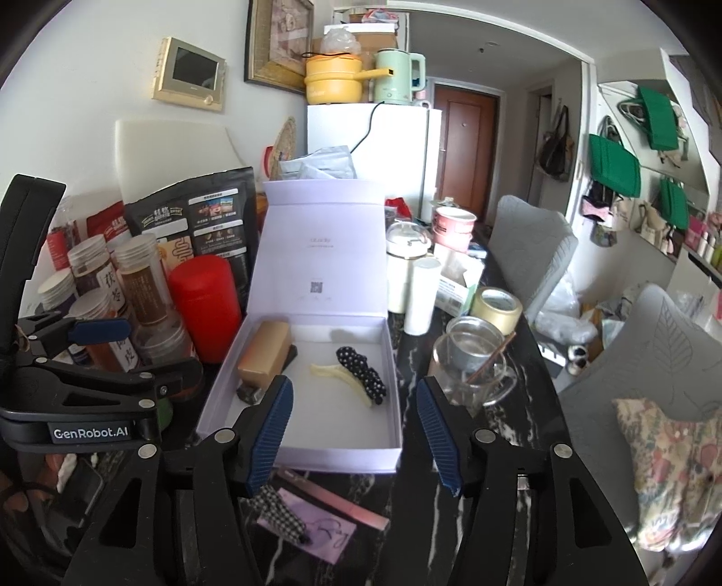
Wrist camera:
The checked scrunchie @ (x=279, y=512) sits 20.3 centimeters from the camera.
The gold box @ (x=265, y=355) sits 34.7 centimeters from the camera.
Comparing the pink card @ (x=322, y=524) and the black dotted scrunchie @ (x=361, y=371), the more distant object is the black dotted scrunchie.
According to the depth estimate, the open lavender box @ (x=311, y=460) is 26.2 centimeters from the camera.
